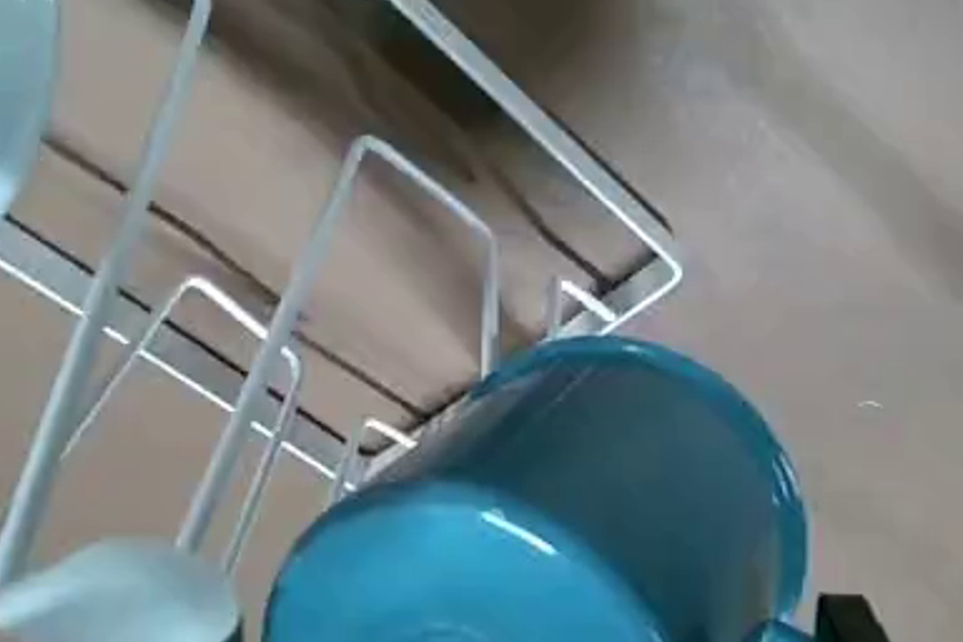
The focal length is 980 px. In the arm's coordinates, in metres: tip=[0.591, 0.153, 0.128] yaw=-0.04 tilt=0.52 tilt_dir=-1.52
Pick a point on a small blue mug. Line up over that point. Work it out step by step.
Small blue mug: pixel (532, 620)
Spot straight below the gripper: (534, 610)
Gap right in the image: about 0.001 m
Gap up in the image: about 0.027 m
Image right, in the arm's axes = (cos(yaw), sin(yaw)) = (cos(-0.04), sin(-0.04)) = (0.999, -0.040)
Image up, in the arm's axes = (-sin(yaw), cos(yaw)) = (0.040, 0.999)
Move = gap right * image right + gap up * image up = 0.001 * (0.999, -0.040) + 0.027 * (0.040, 0.999) = (0.002, 0.027) m
Target = tip + move = (0.591, 0.153) + (0.002, 0.027) = (0.593, 0.180) m
Length of the move = sqrt(0.002^2 + 0.027^2) = 0.027 m
Lined up to begin with (within 0.02 m)? 0.027 >= 0.02, so no
